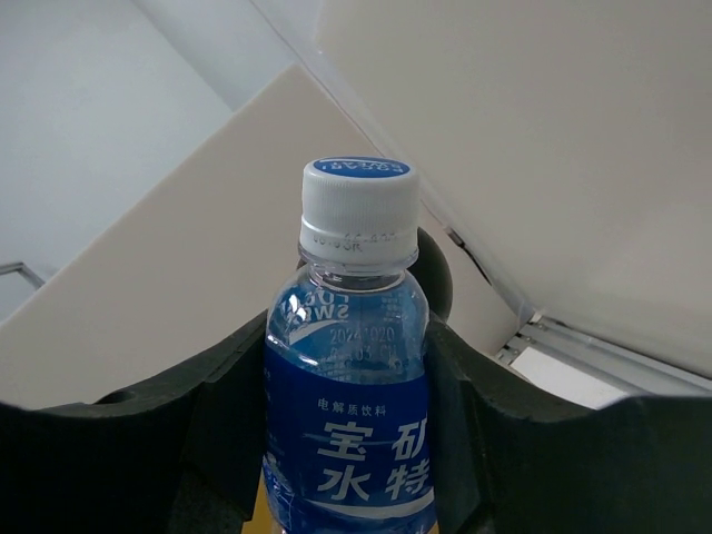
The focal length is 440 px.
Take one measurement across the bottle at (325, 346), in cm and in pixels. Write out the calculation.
Real span ~ 4.1 cm
Opposite edges: (265, 349), (423, 343)
Span in pixels = sqrt((423 - 265)**2 + (349 - 343)**2) = 158 px
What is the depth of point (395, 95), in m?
0.543
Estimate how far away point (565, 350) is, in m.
0.621
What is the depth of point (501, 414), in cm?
6.3
